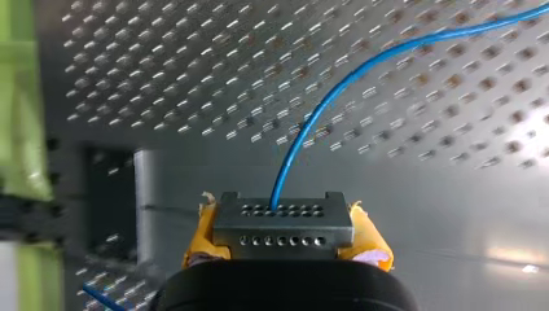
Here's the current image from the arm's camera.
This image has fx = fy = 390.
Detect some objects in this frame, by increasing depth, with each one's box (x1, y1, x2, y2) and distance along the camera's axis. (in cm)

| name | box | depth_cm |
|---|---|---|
| green tape | [0, 0, 53, 201] | 34.1 |
| green tape | [17, 244, 63, 311] | 36.2 |

